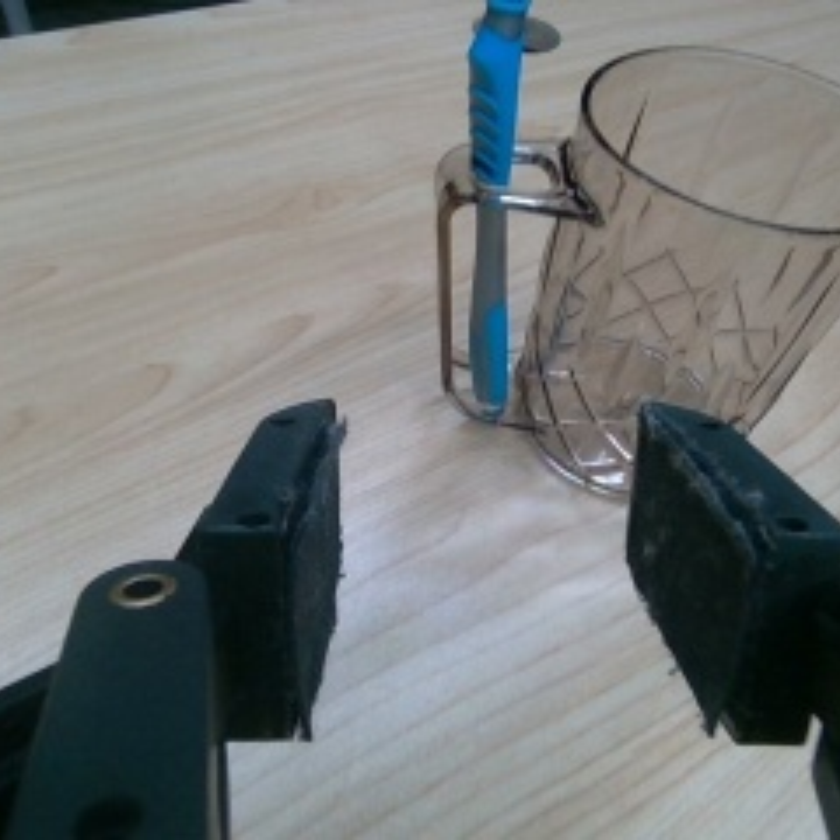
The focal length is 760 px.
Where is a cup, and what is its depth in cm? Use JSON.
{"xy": [736, 190], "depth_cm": 21.8}
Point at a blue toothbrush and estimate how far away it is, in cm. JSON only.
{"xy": [498, 36], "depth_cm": 15.1}
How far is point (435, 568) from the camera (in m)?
0.205
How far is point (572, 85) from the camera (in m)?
0.385
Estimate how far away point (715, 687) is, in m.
0.079
